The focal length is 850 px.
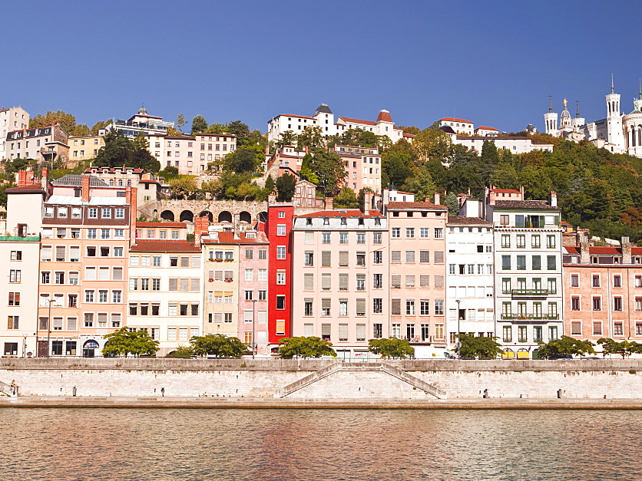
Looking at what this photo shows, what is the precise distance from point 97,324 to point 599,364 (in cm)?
4015

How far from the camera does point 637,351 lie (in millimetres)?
66198

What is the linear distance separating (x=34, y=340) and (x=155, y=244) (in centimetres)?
1285

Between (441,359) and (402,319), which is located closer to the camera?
(441,359)

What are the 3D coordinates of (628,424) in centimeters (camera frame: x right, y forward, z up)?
(1880, 5172, -1127)

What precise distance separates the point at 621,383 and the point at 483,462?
78.4 ft

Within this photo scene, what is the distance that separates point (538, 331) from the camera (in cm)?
7307

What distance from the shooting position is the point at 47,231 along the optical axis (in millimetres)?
72480

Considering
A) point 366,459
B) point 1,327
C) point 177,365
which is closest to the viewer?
point 366,459

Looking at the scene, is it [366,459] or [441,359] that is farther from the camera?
[441,359]

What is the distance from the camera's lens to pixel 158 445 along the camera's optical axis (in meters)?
43.0

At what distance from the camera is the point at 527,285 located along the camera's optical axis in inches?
2894

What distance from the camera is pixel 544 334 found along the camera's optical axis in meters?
72.9

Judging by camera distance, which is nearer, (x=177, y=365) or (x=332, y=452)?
(x=332, y=452)

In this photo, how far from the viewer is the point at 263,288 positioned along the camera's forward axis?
7361cm

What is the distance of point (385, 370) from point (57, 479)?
92.3 feet

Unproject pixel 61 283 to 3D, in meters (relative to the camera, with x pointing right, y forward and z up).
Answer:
(-21.96, 71.66, -3.65)

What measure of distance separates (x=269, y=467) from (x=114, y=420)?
1629 cm

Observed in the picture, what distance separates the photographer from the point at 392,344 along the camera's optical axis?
6299cm

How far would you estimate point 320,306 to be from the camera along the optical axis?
71305 millimetres

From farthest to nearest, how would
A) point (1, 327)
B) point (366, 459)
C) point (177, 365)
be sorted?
point (1, 327) → point (177, 365) → point (366, 459)

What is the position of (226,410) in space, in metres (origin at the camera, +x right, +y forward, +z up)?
(-6.30, 56.63, -11.37)

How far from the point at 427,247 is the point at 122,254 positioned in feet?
86.1
